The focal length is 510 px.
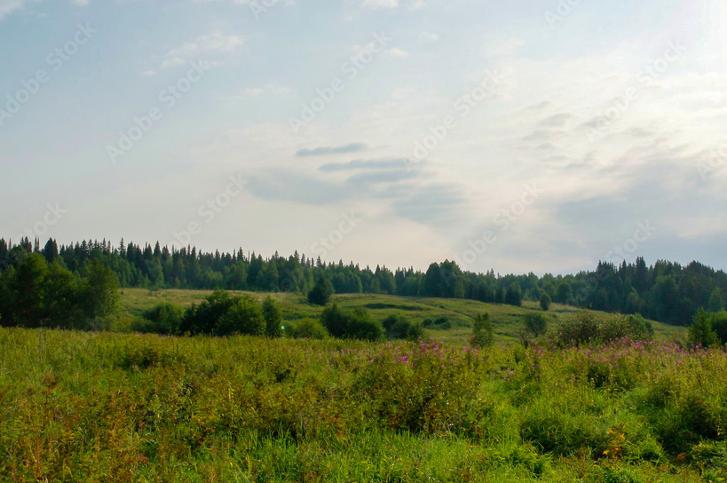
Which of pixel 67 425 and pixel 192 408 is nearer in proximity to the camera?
pixel 67 425

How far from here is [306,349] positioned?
11.4 meters

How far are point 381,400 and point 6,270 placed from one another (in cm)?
7942

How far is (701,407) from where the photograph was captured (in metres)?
5.89

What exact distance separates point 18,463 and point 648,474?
196 inches

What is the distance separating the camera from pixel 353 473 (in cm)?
420

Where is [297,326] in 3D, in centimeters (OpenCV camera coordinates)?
(-634, 834, 4979)

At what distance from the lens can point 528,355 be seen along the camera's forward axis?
9672 mm

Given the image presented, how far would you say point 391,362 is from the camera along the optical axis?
7968mm

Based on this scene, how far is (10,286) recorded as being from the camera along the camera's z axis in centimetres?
6140

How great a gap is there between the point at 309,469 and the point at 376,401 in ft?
6.08

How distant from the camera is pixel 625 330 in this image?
21570 mm

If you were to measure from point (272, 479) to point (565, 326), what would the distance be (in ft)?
72.0

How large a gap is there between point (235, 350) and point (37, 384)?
3.87m

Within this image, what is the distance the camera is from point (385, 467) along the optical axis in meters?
4.31

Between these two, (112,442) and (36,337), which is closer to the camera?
(112,442)

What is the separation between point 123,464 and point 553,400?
535cm

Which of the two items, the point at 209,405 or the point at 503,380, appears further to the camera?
the point at 503,380

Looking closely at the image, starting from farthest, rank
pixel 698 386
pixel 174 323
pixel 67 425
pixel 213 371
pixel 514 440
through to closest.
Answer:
pixel 174 323 → pixel 213 371 → pixel 698 386 → pixel 514 440 → pixel 67 425

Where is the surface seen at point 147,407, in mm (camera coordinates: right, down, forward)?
(-2367, 1833, 5683)

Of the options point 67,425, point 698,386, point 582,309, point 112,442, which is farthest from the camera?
point 582,309

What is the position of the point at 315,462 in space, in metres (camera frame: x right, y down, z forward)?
(-0.40, 1.88, 4.29)

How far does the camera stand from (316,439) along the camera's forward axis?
503 centimetres
